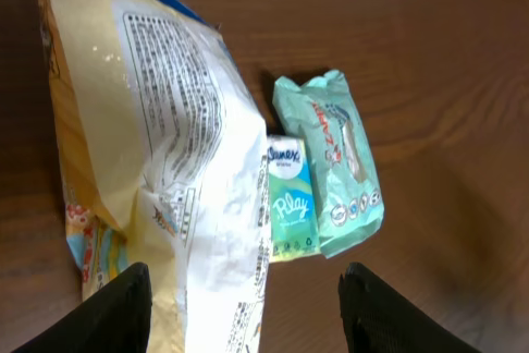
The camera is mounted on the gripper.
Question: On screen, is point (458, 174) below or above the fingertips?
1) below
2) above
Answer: 2

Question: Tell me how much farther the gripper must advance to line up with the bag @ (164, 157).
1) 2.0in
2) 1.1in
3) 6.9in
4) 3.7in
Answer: 1

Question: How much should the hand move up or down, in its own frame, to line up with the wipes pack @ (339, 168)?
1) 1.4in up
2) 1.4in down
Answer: 2

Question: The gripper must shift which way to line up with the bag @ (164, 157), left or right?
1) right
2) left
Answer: 2

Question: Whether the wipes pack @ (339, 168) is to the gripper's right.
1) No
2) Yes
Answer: 2

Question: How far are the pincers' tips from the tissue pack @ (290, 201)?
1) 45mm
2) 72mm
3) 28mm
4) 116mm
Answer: 4

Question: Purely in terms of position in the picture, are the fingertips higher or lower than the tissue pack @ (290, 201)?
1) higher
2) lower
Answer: 2

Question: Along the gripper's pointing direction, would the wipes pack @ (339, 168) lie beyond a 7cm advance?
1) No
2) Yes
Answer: 2

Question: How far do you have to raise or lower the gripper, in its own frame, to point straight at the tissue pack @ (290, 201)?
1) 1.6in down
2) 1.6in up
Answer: 1

